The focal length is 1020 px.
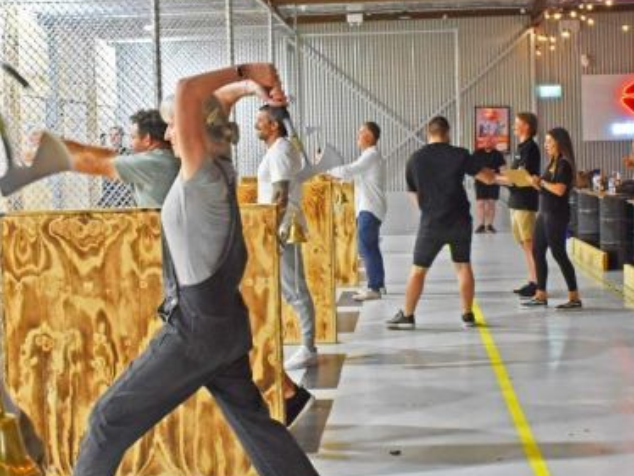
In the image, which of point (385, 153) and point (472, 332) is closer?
point (472, 332)

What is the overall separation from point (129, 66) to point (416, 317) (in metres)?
7.07

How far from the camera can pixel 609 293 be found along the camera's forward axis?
10940 mm

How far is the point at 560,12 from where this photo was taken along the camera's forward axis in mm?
18422

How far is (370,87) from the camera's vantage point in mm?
20945

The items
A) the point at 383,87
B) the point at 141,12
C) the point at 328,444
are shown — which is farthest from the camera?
the point at 383,87

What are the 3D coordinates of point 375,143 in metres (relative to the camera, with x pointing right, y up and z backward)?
(0.61, 0.98, -10.45)

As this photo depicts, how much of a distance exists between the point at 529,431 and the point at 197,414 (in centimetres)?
195

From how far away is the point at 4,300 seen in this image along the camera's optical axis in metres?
4.88

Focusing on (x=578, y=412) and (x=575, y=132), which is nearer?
(x=578, y=412)

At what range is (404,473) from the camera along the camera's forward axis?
5101 mm

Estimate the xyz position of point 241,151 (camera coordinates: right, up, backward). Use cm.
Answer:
(-153, 176, -2057)

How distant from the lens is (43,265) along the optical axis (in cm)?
485

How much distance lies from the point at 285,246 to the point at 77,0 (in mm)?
6267

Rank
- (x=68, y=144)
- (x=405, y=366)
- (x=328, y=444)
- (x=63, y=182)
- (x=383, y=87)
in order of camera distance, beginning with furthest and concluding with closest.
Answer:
(x=383, y=87) > (x=63, y=182) > (x=405, y=366) > (x=328, y=444) > (x=68, y=144)

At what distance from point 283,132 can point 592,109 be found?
14.7 metres

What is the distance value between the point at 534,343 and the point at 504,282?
3880 millimetres

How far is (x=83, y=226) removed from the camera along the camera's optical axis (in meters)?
4.82

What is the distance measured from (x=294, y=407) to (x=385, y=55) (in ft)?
52.0

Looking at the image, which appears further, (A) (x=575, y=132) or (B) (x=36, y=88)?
(A) (x=575, y=132)

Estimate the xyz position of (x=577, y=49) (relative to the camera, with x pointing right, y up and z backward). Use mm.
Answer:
(5467, 3954, -21038)

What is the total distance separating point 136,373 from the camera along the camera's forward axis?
3845 millimetres

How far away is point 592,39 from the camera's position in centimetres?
2102
